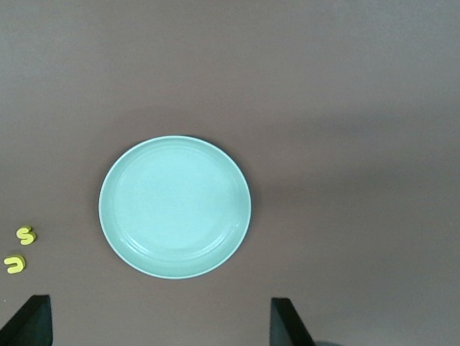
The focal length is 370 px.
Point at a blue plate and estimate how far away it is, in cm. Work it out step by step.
Position in the image: (174, 199)
Edges: (99, 207), (250, 207)
Size in pixels = 250 - 99 = 151 px
Physical size ≈ 19.7 cm
Distance from the camera = focal length * physical size / size in pixels = 370 * 19.7 / 151 = 48.3 cm
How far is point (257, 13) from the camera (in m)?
0.447
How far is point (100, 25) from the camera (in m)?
0.448
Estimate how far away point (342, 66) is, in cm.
46.5
